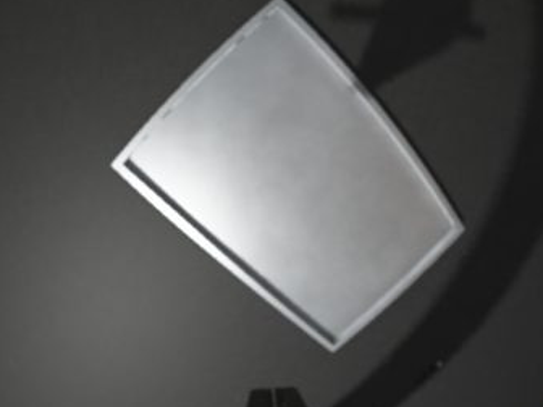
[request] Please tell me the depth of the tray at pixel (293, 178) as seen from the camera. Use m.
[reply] ~0.295 metres.
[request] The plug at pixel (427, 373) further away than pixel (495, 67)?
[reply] Yes.
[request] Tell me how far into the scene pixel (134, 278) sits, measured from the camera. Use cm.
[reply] ~30.2 centimetres.
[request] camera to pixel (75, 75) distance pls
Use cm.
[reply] ~24.5 centimetres.
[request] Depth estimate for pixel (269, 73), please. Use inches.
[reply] ~10.5 inches.
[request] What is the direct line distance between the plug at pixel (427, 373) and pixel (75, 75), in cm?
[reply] ~53.2 centimetres.
